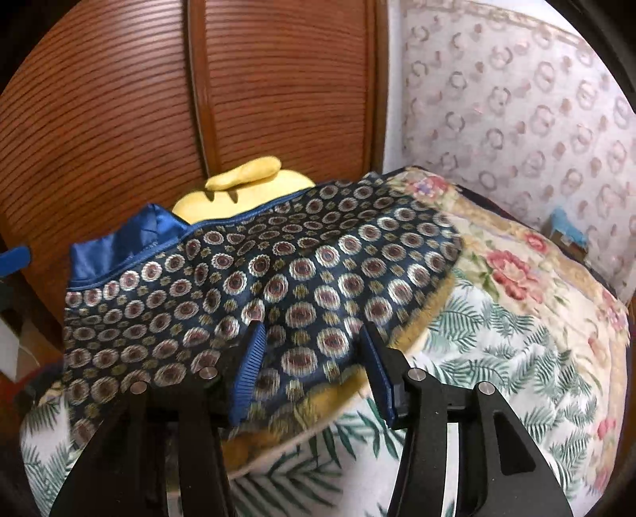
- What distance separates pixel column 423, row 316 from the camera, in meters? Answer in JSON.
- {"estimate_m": 0.13}
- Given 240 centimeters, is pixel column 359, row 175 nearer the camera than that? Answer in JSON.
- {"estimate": true}
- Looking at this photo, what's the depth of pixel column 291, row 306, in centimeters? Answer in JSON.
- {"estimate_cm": 11}
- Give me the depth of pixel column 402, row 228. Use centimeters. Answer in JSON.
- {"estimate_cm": 16}
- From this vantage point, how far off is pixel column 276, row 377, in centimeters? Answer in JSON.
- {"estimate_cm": 10}
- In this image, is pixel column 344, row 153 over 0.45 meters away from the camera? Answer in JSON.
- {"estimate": true}
